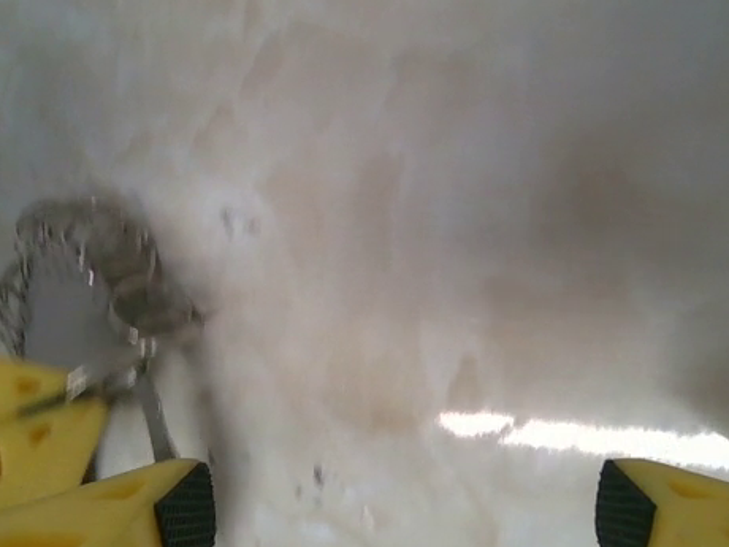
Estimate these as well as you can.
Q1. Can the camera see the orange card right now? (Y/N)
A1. N

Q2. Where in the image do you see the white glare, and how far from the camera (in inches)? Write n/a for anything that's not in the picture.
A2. (590, 433), 5 inches

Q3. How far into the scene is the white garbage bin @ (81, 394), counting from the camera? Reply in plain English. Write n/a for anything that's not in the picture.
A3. n/a

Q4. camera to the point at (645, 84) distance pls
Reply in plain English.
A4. It's roughly 4 inches from the lens.

